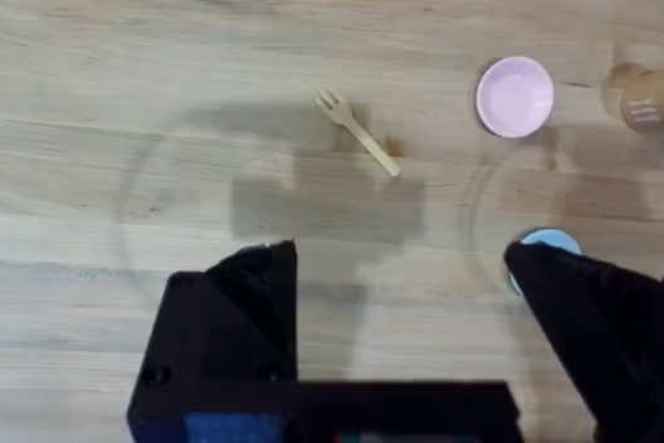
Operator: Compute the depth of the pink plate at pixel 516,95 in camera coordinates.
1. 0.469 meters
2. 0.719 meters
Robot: 1
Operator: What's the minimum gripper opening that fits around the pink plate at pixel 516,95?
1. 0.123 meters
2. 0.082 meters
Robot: 2
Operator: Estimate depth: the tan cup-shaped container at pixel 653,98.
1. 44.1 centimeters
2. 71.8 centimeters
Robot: 1
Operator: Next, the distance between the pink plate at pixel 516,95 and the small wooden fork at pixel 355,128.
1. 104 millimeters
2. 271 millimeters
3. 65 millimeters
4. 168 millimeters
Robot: 4
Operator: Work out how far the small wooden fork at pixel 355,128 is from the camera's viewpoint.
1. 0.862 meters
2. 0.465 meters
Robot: 2
